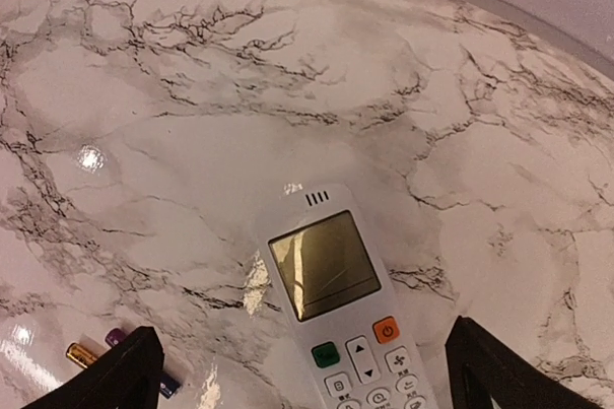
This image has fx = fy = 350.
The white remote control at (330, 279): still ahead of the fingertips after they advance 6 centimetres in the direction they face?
nope
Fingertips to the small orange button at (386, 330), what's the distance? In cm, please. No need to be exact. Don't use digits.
five centimetres
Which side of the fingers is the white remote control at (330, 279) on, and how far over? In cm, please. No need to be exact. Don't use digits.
right: one centimetre
